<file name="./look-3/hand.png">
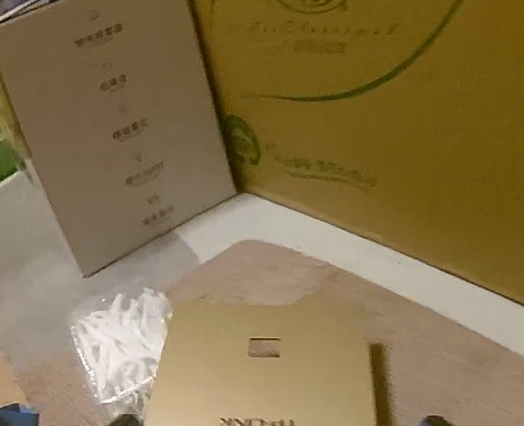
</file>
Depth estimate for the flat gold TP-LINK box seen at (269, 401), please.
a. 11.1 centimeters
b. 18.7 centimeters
b. 18.7 centimeters
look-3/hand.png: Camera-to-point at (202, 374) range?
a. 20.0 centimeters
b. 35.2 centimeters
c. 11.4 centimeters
a. 20.0 centimeters
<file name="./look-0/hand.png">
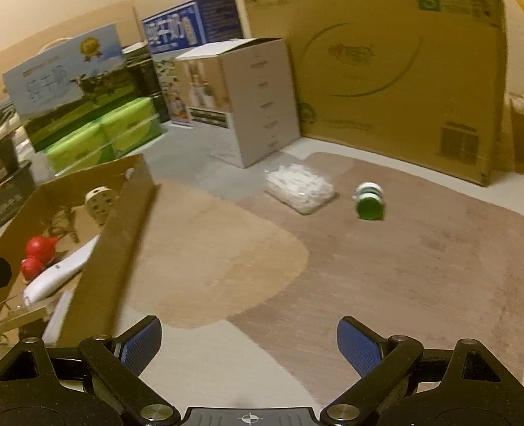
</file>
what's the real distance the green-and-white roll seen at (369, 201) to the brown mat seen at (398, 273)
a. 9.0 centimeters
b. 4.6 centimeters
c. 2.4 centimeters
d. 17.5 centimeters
a. 9.0 centimeters
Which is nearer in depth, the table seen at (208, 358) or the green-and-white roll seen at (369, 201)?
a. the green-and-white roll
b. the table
b. the table
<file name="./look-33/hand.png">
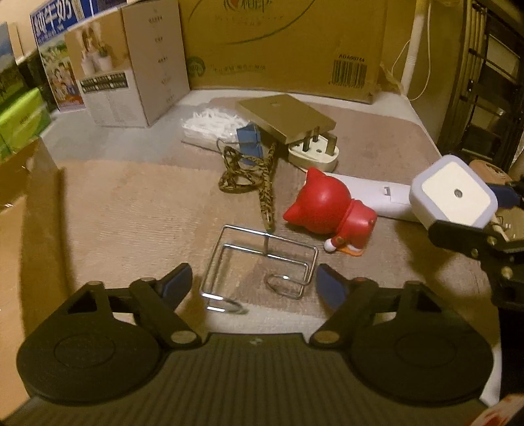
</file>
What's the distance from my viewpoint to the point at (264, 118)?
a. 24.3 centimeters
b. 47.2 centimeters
a. 24.3 centimeters
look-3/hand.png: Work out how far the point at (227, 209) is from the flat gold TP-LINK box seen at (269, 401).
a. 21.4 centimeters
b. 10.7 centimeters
a. 21.4 centimeters
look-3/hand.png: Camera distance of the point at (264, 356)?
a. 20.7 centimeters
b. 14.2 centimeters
a. 20.7 centimeters
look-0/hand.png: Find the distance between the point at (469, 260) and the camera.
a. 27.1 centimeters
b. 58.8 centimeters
a. 27.1 centimeters
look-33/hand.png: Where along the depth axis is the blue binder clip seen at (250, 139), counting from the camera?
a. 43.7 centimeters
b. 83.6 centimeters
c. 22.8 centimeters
c. 22.8 centimeters
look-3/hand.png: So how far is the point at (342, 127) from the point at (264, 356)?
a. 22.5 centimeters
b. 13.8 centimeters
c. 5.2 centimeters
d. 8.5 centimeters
b. 13.8 centimeters
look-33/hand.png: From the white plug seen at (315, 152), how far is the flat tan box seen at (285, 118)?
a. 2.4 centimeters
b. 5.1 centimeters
b. 5.1 centimeters
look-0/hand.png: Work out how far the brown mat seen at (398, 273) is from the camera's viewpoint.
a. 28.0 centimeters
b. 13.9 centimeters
a. 28.0 centimeters
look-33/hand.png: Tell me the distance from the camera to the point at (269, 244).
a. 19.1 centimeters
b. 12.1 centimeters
a. 19.1 centimeters
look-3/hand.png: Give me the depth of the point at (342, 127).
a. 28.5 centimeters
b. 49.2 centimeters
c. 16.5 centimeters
a. 28.5 centimeters
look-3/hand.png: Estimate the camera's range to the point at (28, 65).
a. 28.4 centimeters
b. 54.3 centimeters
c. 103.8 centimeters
a. 28.4 centimeters
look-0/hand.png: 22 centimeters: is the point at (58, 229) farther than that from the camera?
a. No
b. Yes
b. Yes
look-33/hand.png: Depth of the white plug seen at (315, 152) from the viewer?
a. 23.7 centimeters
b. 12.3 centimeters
a. 23.7 centimeters
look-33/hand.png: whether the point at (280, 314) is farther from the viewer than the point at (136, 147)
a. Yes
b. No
b. No
